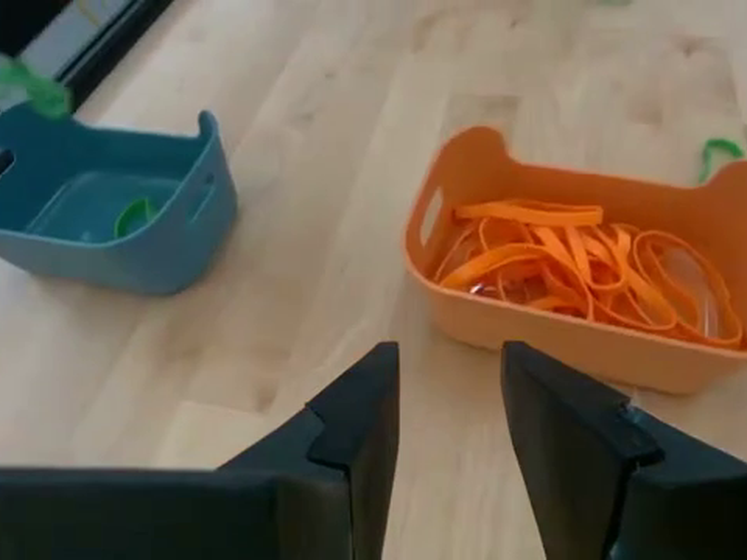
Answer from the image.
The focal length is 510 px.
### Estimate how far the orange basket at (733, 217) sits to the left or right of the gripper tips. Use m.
right: 0.140

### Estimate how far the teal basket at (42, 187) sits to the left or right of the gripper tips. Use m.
left: 0.246

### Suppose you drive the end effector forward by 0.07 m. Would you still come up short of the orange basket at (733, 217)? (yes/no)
Yes.

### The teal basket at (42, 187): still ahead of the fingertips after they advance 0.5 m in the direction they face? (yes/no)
No.

